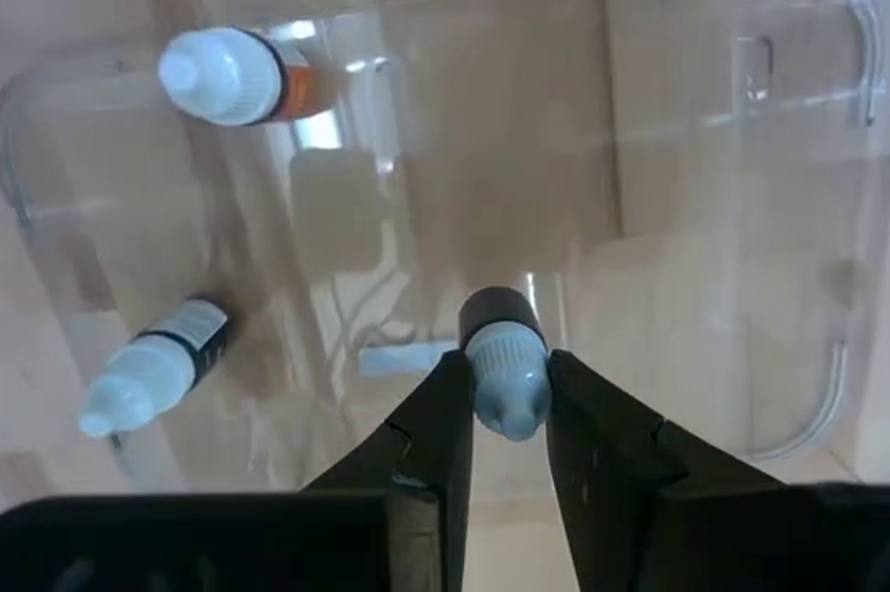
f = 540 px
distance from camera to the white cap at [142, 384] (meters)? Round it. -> Approximately 0.12 m.
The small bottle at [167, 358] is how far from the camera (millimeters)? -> The depth is 123 mm.
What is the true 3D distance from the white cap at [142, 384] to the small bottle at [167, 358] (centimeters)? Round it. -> 1 cm
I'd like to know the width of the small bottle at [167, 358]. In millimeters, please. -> Looks like 17 mm.
